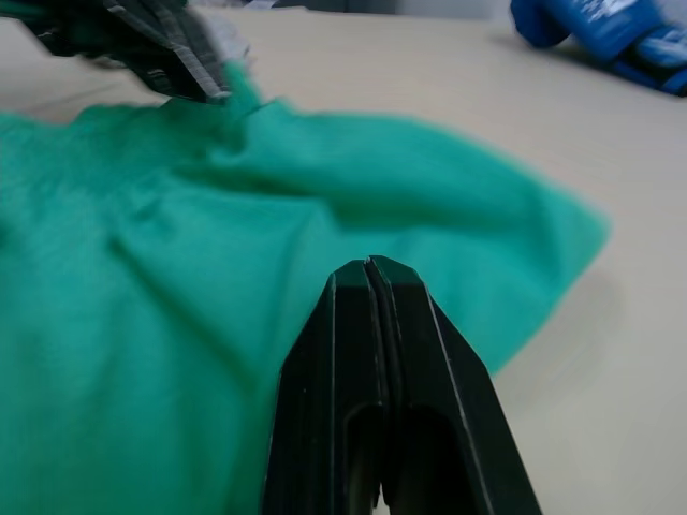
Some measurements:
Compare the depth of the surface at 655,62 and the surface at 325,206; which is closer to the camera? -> the surface at 325,206
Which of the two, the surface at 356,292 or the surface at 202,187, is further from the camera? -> the surface at 202,187
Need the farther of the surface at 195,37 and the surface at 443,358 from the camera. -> the surface at 195,37
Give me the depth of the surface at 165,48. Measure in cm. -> 14.0 centimetres
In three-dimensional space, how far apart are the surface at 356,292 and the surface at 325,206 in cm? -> 7.5 centimetres
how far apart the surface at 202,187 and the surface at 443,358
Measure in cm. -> 12.4 centimetres
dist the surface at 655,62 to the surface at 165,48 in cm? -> 56.2 centimetres
